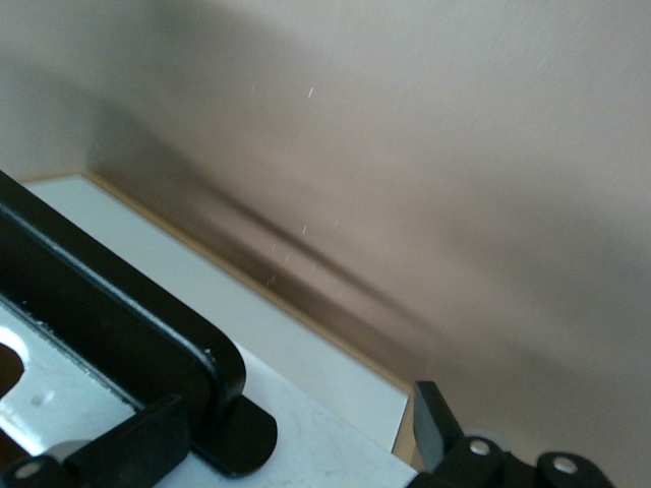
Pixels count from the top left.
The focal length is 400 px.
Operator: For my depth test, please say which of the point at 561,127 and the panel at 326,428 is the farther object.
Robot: the point at 561,127
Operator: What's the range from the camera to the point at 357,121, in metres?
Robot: about 0.238 metres
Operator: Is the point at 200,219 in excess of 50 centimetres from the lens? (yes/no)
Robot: no
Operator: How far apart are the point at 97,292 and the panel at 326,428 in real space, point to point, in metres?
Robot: about 0.102 metres
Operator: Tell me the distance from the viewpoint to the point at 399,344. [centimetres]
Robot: about 27.8 centimetres
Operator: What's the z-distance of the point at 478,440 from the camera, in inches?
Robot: about 4.1 inches
